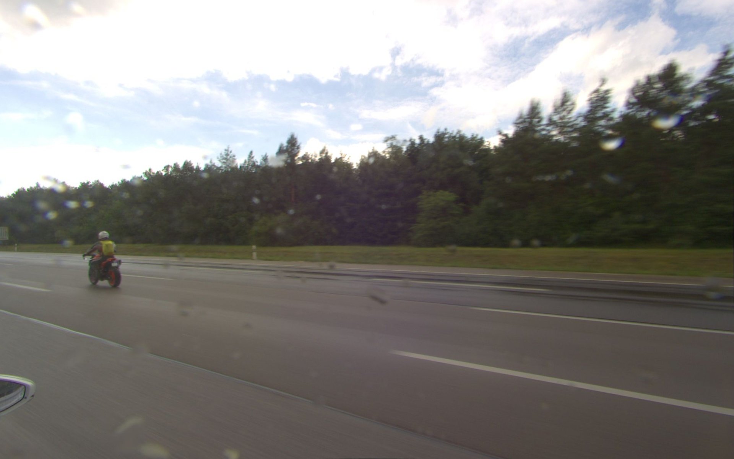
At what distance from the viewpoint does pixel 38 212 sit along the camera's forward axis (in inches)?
2529

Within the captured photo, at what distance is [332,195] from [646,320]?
126ft

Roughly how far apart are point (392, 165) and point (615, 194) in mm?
19464

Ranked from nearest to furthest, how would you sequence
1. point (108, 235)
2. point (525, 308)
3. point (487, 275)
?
point (525, 308) → point (108, 235) → point (487, 275)

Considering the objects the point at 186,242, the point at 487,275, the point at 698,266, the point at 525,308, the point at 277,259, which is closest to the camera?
the point at 525,308

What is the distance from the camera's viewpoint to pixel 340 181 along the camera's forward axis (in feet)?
156

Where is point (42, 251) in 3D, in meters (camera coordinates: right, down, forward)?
(-55.97, 2.46, 64.57)

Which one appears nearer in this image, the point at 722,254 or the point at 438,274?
the point at 438,274

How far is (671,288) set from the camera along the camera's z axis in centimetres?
1135

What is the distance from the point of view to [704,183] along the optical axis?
802 inches

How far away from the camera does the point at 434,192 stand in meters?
37.6

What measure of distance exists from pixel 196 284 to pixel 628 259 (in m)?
20.6

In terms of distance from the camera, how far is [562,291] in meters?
10.6

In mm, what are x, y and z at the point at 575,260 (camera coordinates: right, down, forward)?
(11460, 1289, 20721)

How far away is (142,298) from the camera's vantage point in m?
9.38

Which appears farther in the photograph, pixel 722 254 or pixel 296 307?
pixel 722 254

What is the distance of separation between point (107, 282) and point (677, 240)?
89.6ft

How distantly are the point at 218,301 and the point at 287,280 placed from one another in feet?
14.1

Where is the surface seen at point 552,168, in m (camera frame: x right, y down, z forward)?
(13.48, -4.75, 27.40)

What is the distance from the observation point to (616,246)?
23387 mm

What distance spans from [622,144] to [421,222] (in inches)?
600

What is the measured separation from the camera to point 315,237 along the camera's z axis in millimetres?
38813

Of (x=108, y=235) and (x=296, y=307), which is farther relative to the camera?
(x=108, y=235)
